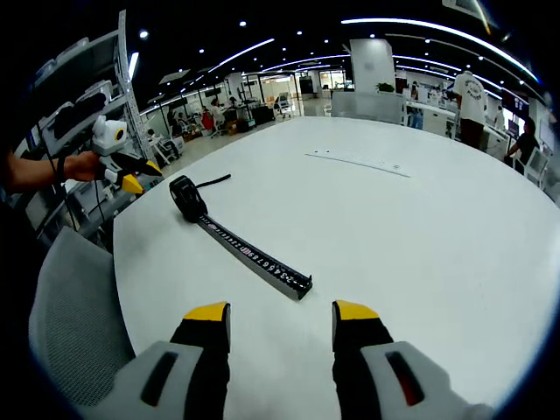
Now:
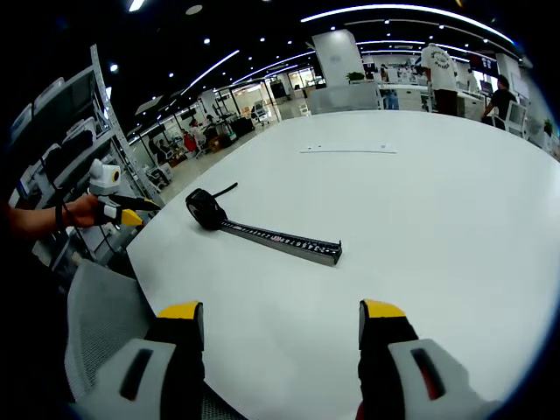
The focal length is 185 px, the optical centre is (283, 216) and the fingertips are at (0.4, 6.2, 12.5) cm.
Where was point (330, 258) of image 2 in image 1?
[294, 292]
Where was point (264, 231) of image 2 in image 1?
[236, 238]
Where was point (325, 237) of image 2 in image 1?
[297, 265]
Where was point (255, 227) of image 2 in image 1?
[228, 231]
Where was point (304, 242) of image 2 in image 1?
[272, 264]
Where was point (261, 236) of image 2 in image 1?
[231, 244]
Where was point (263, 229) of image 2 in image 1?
[236, 236]
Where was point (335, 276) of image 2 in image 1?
[295, 313]
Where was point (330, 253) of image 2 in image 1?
[296, 286]
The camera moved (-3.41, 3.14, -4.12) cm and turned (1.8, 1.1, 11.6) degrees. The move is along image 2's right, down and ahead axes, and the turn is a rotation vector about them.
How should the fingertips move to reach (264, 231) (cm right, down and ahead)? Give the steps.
Same point in image 1: (236, 238)
Lens distortion: small
Corrected for the turn = (236, 238) rotated by (-1.8, -1.1, -11.6) degrees = (238, 253)
Shift in x = 238 - 264 = -26 px
Pixels from centre = 238 - 283 = -45 px
Depth = (focal length * move right - pixels from centre * move ahead) / shift = (185 * (-3.41) - (-45) * (-4.12)) / (-26) = (-630.85 - 185.4) / (-26) = -816.25 / (-26) = 31.4 cm
Right of the camera = (x - centre x) * depth / focal length = (264 - 283) * 31.4 / 185 = -3.2 cm
Down from the camera = (y - centre y) * depth / focal length = (231 - 216) * 31.4 / 185 = 2.5 cm
Offset = (right, down, depth) - fingertips = (-3.2, 2.5, 31.4) - (0.4, 6.2, 12.5) = (-3.6, -3.7, 18.9) cm
Would the fingertips close on that exact spot? no
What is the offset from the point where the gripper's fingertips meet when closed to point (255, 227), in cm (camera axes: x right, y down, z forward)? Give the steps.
Same point in image 1: (228, 231)
Lens distortion: small
Corrected for the turn = (228, 231) rotated by (-1.8, -1.1, -11.6) degrees = (229, 248)
Shift in x = 229 - 255 = -26 px
Pixels from centre = 229 - 283 = -54 px
Depth = (focal length * move right - pixels from centre * move ahead) / shift = (185 * (-3.41) - (-54) * (-4.12)) / (-26) = (-630.85 - 222.48) / (-26) = -853.33 / (-26) = 32.8 cm
Right of the camera = (x - centre x) * depth / focal length = (255 - 283) * 32.8 / 185 = -5.0 cm
Down from the camera = (y - centre y) * depth / focal length = (227 - 216) * 32.8 / 185 = 2.0 cm
Offset = (right, down, depth) - fingertips = (-5.0, 2.0, 32.8) - (0.4, 6.2, 12.5) = (-5.4, -4.2, 20.3) cm
Would the fingertips close on that exact spot? no
